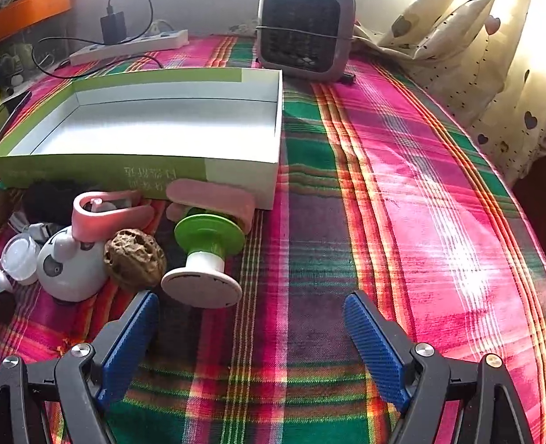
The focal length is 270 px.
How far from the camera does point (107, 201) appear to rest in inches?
4.98

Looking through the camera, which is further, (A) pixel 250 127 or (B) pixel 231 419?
(A) pixel 250 127

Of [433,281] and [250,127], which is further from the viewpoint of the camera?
[250,127]

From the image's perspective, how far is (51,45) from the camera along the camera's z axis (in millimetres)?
396

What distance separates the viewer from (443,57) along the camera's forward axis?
0.401m

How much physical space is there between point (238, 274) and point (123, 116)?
8.04 inches

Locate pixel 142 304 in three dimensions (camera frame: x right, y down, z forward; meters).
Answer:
(-0.051, 0.033, 0.095)

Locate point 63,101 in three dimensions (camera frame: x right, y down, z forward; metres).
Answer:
(-0.227, -0.134, 0.212)

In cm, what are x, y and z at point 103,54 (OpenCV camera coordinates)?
(-32.4, -33.2, 38.4)

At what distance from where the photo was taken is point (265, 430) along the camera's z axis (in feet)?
0.282

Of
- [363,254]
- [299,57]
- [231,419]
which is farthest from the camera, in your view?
[299,57]

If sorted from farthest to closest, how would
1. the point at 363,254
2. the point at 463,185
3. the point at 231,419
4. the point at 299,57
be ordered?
the point at 299,57, the point at 463,185, the point at 363,254, the point at 231,419

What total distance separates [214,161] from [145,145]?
0.318 ft

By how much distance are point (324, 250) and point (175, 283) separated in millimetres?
82

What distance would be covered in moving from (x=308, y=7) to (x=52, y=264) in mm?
332

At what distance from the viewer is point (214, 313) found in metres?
0.118

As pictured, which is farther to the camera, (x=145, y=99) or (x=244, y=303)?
(x=145, y=99)

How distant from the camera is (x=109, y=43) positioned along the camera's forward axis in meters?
0.383

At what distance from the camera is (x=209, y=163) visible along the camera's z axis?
0.136 meters

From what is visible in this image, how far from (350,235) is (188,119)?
0.550 feet

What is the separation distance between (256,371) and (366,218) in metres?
0.111

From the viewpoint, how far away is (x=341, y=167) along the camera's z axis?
0.196 metres

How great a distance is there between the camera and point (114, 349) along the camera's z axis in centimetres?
6.8
